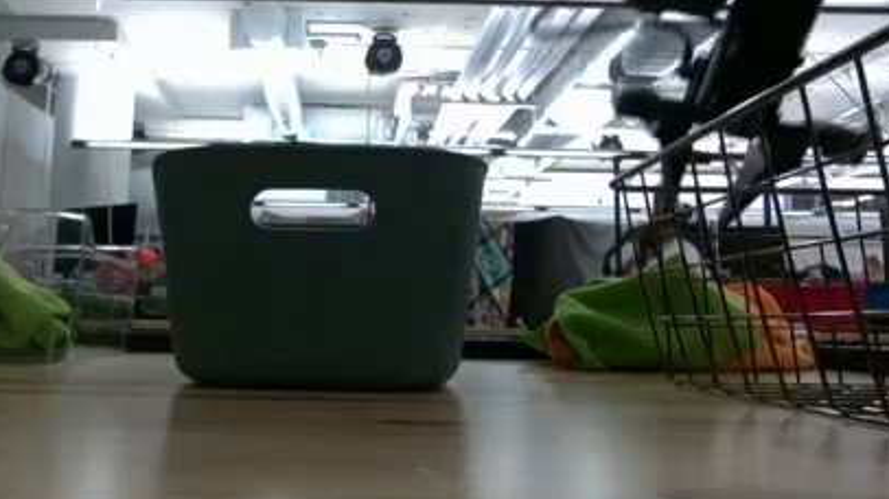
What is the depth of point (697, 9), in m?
0.54
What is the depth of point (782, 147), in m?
0.54
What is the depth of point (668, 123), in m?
0.55
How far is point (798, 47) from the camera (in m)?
0.51
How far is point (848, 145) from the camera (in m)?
0.51
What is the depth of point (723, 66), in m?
0.53
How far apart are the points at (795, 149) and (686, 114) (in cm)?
8.3
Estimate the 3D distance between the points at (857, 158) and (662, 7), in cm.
17.9
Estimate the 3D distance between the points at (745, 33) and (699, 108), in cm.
6.1
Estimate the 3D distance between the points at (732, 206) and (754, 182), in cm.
3.0
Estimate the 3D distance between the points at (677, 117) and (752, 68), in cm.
5.7
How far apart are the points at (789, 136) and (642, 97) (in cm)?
11.7
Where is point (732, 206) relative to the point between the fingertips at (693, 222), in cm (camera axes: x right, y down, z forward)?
2.2, -1.1, -1.9
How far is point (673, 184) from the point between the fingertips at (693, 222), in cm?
4.6
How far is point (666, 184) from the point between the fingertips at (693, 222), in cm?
4.9
